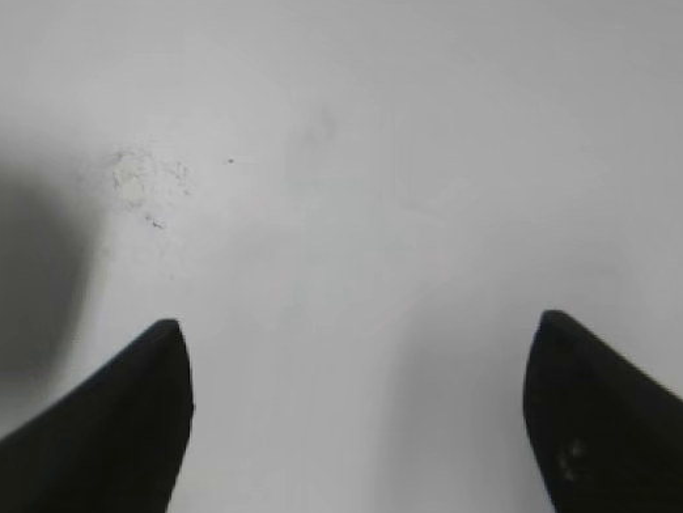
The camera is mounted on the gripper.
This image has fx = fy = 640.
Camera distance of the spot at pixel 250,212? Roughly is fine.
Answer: 0.35 meters
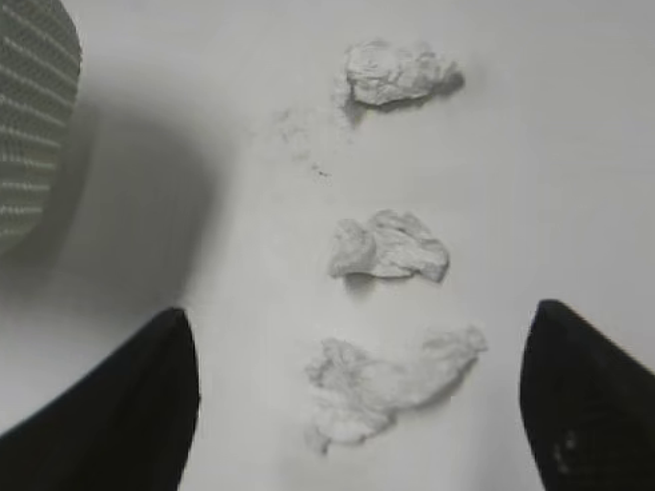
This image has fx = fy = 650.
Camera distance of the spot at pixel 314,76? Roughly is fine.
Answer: 0.38 meters
